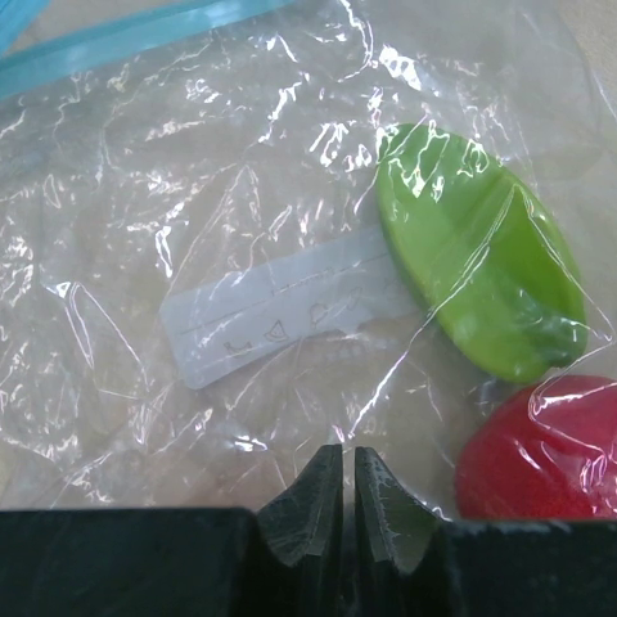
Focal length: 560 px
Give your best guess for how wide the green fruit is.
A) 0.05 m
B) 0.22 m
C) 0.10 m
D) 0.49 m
A) 0.05 m
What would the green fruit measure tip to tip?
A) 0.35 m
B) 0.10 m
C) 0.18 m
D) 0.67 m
B) 0.10 m
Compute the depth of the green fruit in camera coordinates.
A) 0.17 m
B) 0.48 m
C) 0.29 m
A) 0.17 m
